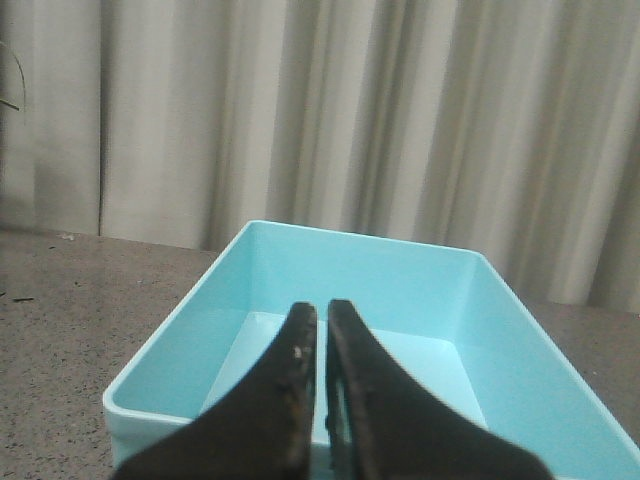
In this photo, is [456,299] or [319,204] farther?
[319,204]

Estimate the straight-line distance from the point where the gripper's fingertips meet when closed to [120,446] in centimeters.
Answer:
14.7

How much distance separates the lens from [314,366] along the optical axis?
8.5 cm

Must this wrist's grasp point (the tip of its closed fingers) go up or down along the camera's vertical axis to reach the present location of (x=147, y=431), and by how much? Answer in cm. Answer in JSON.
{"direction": "down", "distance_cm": 5.6}

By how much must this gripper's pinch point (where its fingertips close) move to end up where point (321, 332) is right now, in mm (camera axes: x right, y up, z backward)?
(1, 10, 16)

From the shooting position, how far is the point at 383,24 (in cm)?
63.2

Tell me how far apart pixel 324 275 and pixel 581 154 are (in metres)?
0.401

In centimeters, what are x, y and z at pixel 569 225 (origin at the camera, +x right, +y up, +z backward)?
(33.9, -0.7, -67.8)

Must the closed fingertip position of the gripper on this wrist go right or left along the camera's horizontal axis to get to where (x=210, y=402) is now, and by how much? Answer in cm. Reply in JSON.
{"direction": "left", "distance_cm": 8.3}

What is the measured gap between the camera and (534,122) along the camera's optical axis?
63.6cm

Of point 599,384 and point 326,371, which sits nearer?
point 326,371

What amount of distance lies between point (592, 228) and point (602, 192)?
49 mm

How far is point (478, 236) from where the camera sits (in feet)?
2.242

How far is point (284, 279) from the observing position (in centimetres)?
51.5

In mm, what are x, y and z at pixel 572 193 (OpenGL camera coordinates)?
(341, 36, -673)

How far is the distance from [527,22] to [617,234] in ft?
1.024

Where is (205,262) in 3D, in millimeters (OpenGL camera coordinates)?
(-155, -57, -663)

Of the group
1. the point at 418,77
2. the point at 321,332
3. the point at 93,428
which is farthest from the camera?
the point at 418,77

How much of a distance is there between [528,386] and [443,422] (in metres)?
0.312

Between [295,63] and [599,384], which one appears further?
[295,63]

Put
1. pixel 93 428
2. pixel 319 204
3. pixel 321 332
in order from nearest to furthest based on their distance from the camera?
1. pixel 321 332
2. pixel 93 428
3. pixel 319 204

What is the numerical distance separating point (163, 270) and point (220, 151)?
0.189 m

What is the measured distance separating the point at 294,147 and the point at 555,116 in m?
0.355

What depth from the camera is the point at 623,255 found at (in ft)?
2.280

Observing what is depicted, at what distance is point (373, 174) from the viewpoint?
2.259ft

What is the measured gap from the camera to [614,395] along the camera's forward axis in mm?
478

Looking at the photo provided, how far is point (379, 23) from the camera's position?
62.5 centimetres
